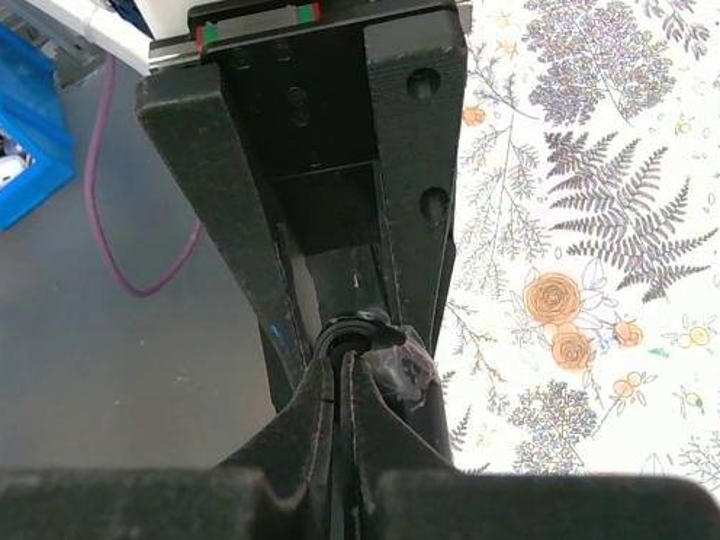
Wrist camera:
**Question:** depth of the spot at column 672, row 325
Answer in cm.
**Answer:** I'd say 39.5 cm.

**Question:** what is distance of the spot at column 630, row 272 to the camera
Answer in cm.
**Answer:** Roughly 41.5 cm from the viewpoint.

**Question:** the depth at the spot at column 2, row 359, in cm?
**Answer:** Estimated at 63.2 cm.

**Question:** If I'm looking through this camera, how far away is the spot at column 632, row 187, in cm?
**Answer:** 43.2 cm from the camera.

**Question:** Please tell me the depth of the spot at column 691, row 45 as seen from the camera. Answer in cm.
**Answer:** I'd estimate 44.7 cm.

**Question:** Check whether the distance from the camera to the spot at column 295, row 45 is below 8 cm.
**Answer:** no

